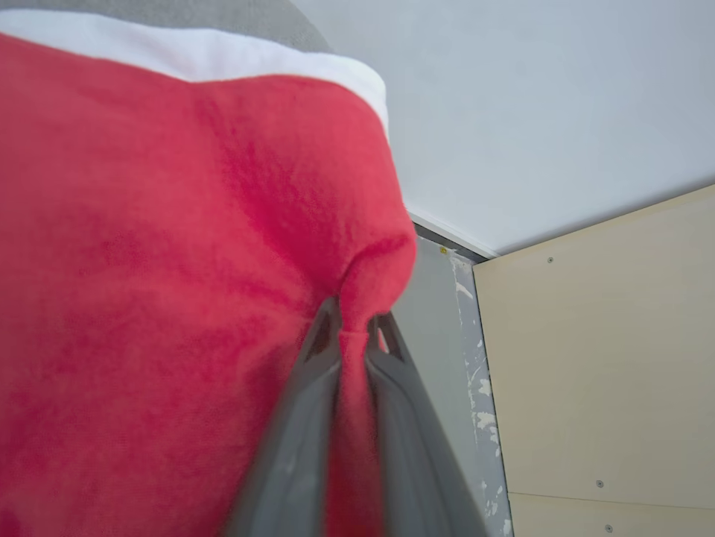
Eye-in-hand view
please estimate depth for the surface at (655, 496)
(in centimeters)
60.4cm
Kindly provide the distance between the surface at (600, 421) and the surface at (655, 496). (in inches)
6.0in
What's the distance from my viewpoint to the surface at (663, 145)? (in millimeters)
600mm
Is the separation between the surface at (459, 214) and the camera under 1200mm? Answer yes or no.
yes
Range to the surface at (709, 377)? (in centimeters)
59.1cm
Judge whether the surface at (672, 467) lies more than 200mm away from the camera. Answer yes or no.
yes
